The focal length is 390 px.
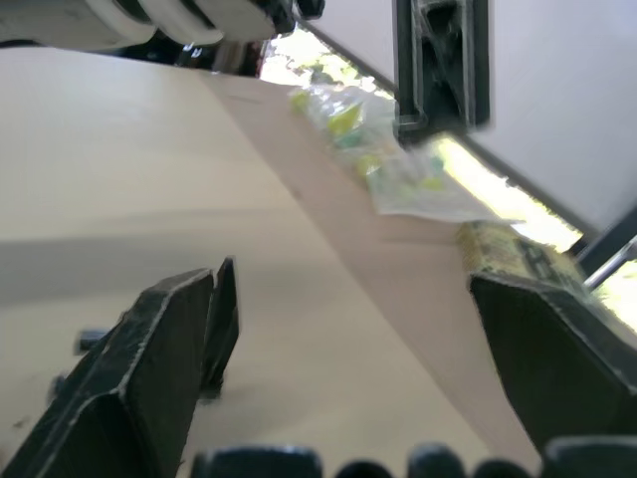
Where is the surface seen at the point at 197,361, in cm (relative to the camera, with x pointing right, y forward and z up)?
(-2.8, 9.0, -2.9)

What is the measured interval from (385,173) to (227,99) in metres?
0.28

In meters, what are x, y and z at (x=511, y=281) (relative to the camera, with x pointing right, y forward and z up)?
(0.043, 0.087, -0.010)

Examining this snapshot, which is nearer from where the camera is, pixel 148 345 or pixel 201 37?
pixel 148 345

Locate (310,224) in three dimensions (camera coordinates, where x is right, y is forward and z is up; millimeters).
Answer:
(-9, 435, 15)

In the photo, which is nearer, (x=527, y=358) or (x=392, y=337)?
(x=527, y=358)

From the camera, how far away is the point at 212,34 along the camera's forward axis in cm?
16.8

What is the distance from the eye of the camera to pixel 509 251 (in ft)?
1.65

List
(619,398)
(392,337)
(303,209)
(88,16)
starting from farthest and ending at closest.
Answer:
(303,209) → (392,337) → (88,16) → (619,398)

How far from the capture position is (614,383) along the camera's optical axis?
6.0 centimetres

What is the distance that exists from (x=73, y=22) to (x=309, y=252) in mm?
273

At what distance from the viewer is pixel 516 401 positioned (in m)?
0.08

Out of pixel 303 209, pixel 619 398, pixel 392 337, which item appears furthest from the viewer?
pixel 303 209

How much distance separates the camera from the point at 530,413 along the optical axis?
0.260 ft

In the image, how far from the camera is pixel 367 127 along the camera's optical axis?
0.61m

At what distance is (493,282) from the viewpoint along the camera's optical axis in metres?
0.09

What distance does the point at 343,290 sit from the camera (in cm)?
37.3

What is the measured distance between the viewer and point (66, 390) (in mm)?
58

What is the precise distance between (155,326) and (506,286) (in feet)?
0.24

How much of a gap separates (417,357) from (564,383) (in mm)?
282

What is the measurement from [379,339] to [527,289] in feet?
0.89

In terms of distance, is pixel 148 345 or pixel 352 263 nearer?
pixel 148 345

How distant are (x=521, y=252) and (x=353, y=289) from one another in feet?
0.97
